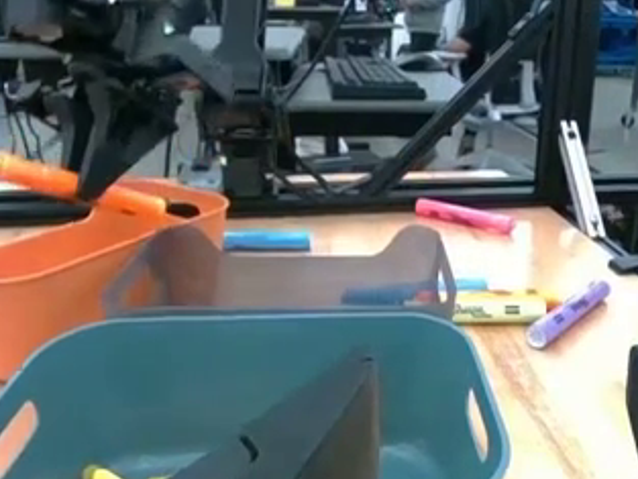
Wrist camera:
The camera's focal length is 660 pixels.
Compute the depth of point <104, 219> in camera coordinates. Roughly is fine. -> approx. 596 mm
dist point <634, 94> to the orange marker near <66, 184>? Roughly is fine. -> approx. 5174 mm
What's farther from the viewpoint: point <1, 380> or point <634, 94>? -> point <634, 94>
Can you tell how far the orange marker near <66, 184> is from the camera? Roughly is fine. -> approx. 471 mm
